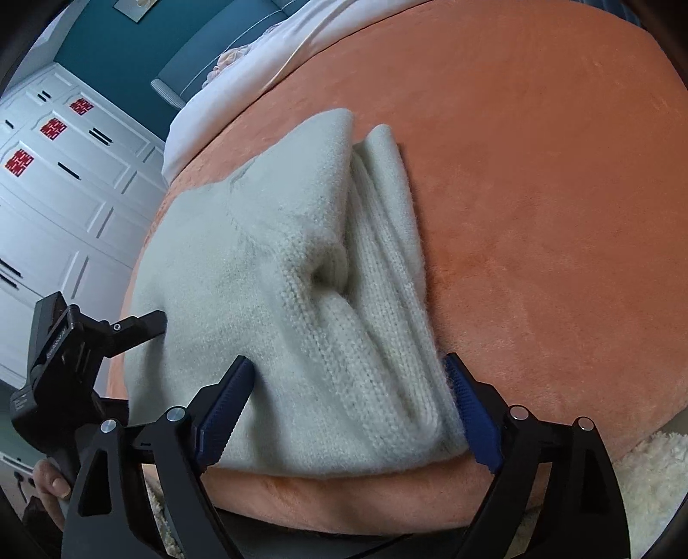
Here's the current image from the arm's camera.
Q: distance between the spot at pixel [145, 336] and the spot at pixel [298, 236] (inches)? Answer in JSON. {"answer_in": 4.9}
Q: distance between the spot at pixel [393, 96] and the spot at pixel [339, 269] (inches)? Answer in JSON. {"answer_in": 9.9}
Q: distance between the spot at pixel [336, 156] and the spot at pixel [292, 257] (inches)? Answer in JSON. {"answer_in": 2.9}
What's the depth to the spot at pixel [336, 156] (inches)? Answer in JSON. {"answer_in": 5.3}
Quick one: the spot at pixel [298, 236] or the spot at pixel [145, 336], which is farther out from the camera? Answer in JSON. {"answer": "spot at pixel [145, 336]"}
